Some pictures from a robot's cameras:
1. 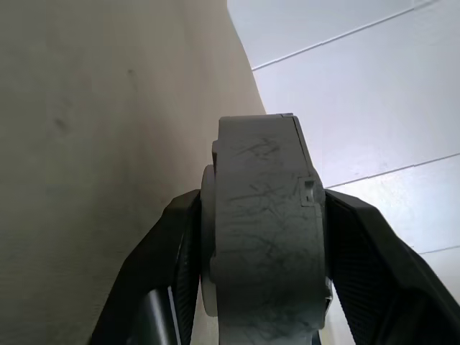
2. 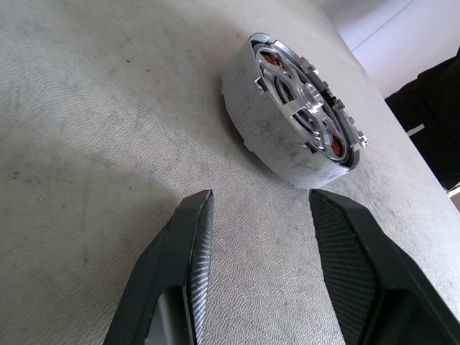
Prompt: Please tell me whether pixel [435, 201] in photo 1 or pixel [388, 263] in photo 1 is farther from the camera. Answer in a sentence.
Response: Of pixel [435, 201] in photo 1 and pixel [388, 263] in photo 1, the one sitting further away is pixel [435, 201] in photo 1.

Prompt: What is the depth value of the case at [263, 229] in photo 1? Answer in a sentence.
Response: The case at [263, 229] in photo 1 sits 0.073 m from the camera.

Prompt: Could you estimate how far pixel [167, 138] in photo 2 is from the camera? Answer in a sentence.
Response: From where the picture was taken, pixel [167, 138] in photo 2 is about 0.128 m away.

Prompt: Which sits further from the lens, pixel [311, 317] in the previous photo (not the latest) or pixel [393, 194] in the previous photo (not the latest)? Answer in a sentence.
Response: Between pixel [311, 317] in the previous photo (not the latest) and pixel [393, 194] in the previous photo (not the latest), the one that lies farther from the camera is pixel [393, 194] in the previous photo (not the latest).

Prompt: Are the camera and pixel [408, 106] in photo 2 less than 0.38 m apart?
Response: no

